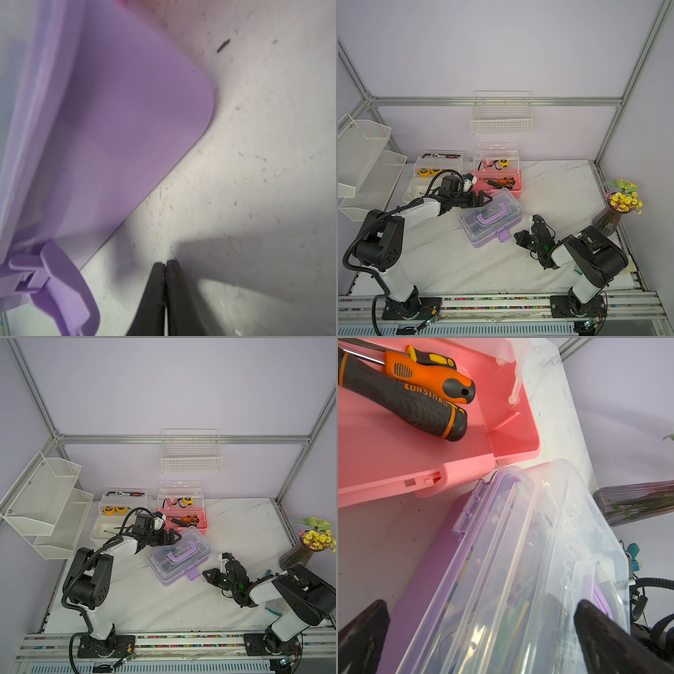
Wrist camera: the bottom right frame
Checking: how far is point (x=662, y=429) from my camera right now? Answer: It's roughly 557mm from the lens.
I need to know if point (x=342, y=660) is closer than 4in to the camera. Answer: yes
